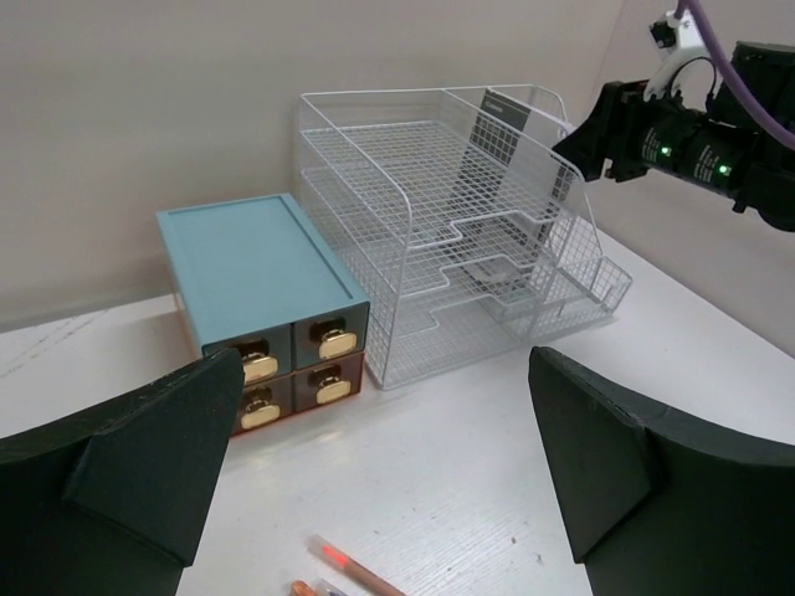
**left or right for the brass handle at pixel (338, 342)
Use a full sentence.**
With the gripper as reference, the brass handle at pixel (338, 342) sits to the left.

**left or right for the teal drawer box at pixel (263, 288)
Use a full sentence.**
With the gripper as reference, the teal drawer box at pixel (263, 288) sits to the left.

**What is the depth value of the teal drawer box at pixel (263, 288)? Use a full sentence.**
The teal drawer box at pixel (263, 288) lies at roughly 47.5 centimeters from the camera.

